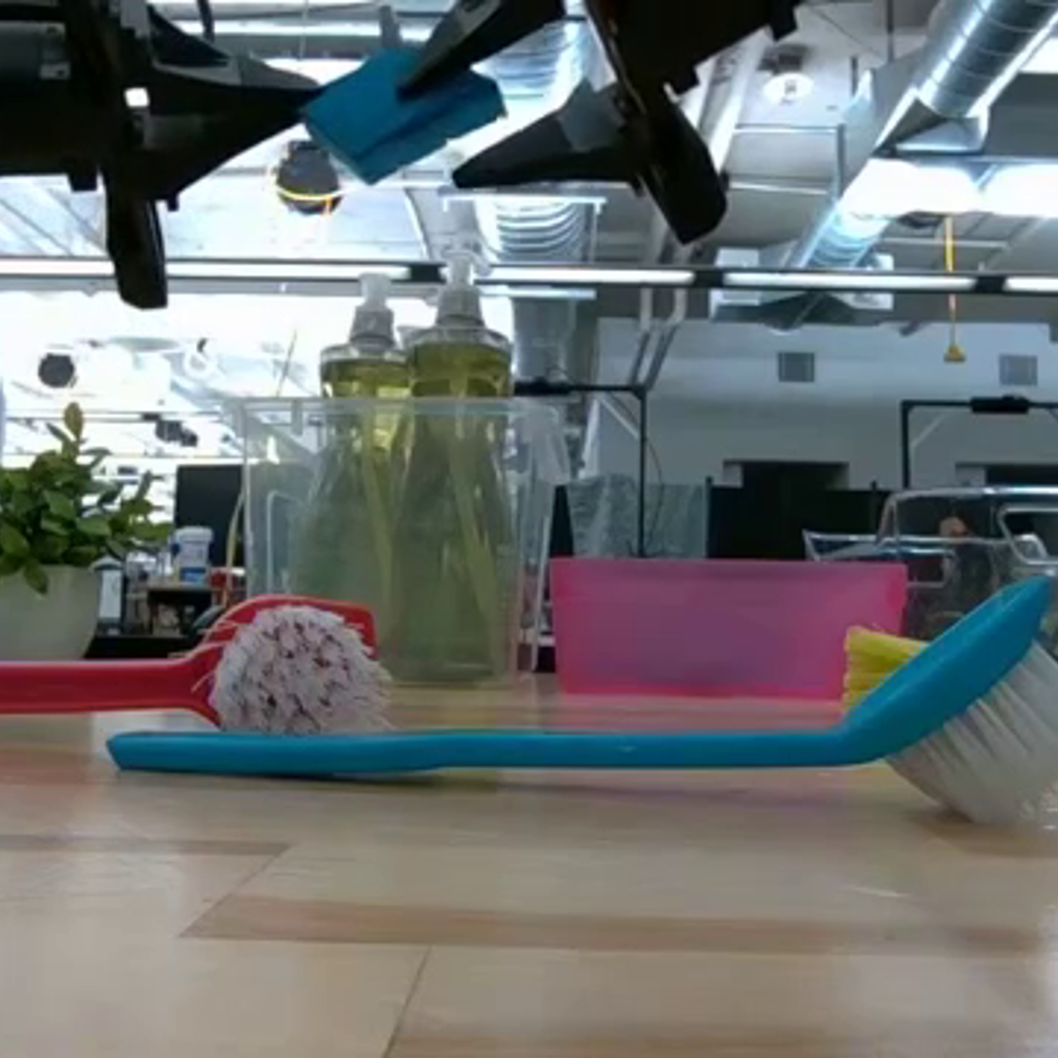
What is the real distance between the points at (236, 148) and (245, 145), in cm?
0.4
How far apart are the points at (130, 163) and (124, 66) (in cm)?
3.9
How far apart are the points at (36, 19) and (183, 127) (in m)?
0.07
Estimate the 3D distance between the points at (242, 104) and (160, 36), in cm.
4.1
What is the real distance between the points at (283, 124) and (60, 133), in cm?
8.9
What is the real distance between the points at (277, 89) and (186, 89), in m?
0.04
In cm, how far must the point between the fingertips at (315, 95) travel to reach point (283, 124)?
2.0
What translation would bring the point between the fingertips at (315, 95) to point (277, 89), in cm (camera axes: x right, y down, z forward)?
-1.1, 0.6, -1.9
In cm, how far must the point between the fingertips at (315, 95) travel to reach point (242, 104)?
3.8
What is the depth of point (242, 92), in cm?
39.3
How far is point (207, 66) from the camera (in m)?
0.40
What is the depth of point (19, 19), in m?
0.38
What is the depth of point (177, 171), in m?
0.40
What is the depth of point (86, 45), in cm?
36.1
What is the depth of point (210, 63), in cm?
39.7
